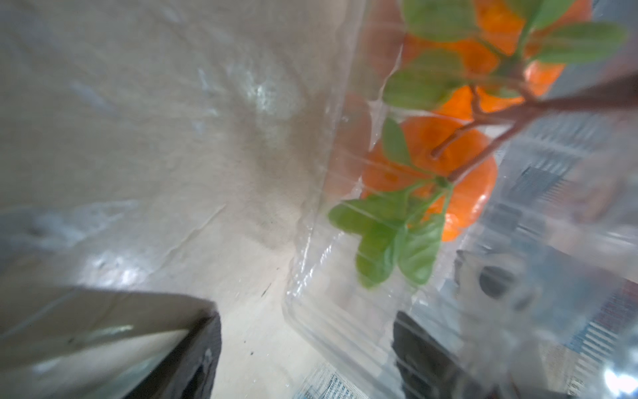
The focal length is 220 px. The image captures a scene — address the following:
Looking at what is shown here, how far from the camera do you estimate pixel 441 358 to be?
0.225 feet

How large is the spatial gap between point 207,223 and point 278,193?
3.2cm

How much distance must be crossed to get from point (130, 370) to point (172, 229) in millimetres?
49

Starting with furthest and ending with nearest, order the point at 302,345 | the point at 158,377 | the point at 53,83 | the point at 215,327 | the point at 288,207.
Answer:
the point at 302,345, the point at 288,207, the point at 215,327, the point at 158,377, the point at 53,83

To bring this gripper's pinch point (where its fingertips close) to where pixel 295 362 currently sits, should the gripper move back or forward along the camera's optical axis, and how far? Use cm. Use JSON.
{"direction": "forward", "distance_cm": 13.7}

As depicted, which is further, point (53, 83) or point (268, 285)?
point (268, 285)

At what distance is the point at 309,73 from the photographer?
3.15 inches

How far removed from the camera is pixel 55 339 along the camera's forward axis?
52 mm

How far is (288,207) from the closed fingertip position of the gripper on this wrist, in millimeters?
47

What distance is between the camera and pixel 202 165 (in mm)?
64

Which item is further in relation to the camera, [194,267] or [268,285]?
[268,285]

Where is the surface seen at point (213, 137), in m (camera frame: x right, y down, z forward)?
(-0.027, -0.015, 0.063)

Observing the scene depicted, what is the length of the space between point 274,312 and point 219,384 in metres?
0.044

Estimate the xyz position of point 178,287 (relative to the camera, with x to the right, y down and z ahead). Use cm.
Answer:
(-4.3, 2.9, 7.4)

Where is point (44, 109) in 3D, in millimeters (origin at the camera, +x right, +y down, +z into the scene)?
(-45, -13, 38)

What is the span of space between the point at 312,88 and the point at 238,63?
0.032m

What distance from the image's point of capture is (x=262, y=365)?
6.45 inches

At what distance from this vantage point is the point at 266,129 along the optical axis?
0.076 metres

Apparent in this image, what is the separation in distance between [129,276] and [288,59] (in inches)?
2.94

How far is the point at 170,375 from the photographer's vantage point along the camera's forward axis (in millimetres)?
60

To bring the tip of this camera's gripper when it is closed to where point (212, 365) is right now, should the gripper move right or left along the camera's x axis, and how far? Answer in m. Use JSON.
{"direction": "left", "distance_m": 0.036}

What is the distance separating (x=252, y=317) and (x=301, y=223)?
55mm

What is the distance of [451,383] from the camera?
6.3 cm

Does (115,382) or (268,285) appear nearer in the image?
(115,382)

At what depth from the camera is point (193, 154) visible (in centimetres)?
6.1

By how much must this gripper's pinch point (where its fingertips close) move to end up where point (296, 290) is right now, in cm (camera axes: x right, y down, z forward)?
(-0.8, 1.1, 5.7)

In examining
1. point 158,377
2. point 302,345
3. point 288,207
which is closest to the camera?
point 158,377
